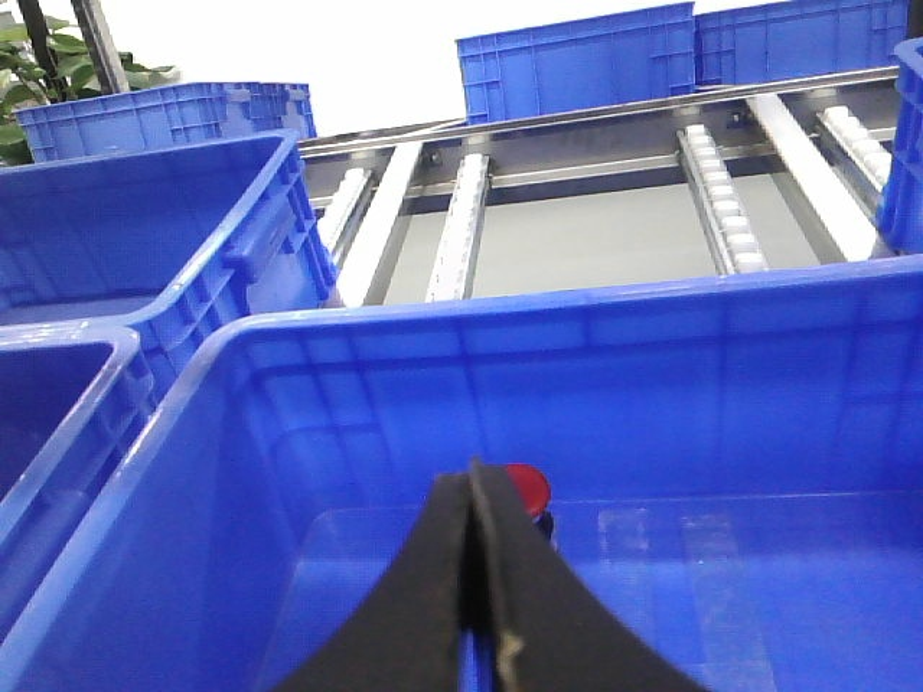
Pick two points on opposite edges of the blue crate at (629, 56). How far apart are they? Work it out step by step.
Actual size ≈ 42.4 cm
Opposite edges: (463, 81), (693, 46)
Size in the image = √((693 - 463)² + (81 - 46)²) = 233 px
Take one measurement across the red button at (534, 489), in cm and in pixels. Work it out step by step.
Actual size ≈ 3.0 cm
Opposite edges: (521, 463), (544, 509)
Size in the image = √((544 - 521)² + (509 - 463)²) = 51 px
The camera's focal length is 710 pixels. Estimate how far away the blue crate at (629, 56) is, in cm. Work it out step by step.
Distance from the camera = focal length · actual size / size in the image = 710 · 42.4 / 233 = 129.2 cm
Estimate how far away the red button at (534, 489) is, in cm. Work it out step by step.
Distance from the camera = focal length · actual size / size in the image = 710 · 3.0 / 51 = 41.8 cm
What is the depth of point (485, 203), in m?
1.032
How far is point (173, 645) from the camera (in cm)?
33.2
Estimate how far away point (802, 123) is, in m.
0.958
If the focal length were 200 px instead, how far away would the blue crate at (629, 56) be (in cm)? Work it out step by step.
Distance from the camera = focal length · actual size / size in the image = 200 · 42.4 / 233 = 36.4 cm
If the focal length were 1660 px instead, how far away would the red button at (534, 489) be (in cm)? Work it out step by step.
Distance from the camera = focal length · actual size / size in the image = 1660 · 3.0 / 51 = 97.6 cm
